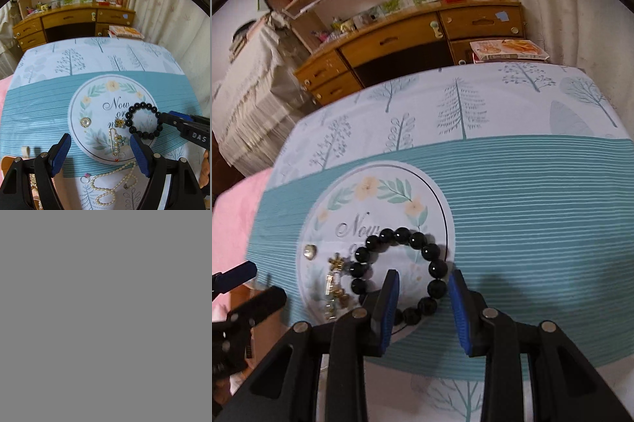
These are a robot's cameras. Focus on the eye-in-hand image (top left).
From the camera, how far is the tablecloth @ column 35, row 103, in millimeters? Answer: 202 mm.
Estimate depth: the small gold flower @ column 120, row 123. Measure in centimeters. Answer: The small gold flower @ column 120, row 123 sits about 19 cm away.
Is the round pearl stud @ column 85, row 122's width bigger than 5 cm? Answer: Nope
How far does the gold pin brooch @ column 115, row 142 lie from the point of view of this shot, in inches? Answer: Close to 7 in.
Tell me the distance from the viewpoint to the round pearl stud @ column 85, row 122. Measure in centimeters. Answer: Estimated at 19 cm.
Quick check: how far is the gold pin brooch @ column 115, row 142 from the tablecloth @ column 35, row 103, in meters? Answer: roughly 0.20 m
